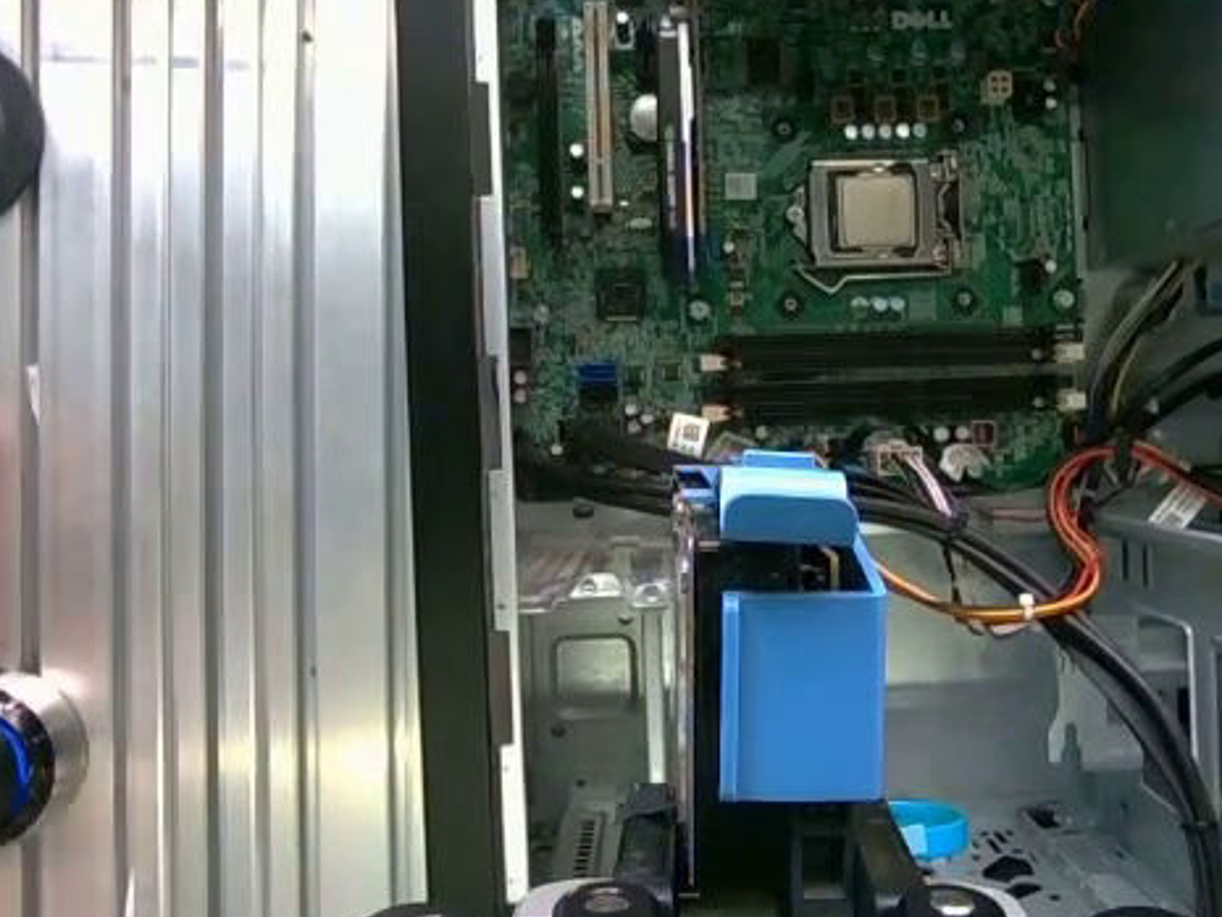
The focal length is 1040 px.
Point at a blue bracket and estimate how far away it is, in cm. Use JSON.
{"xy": [800, 652], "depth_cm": 12.6}
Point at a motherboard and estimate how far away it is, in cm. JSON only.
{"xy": [794, 208], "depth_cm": 43.7}
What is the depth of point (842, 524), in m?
0.129
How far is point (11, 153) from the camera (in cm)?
44.0
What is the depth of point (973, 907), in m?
0.108
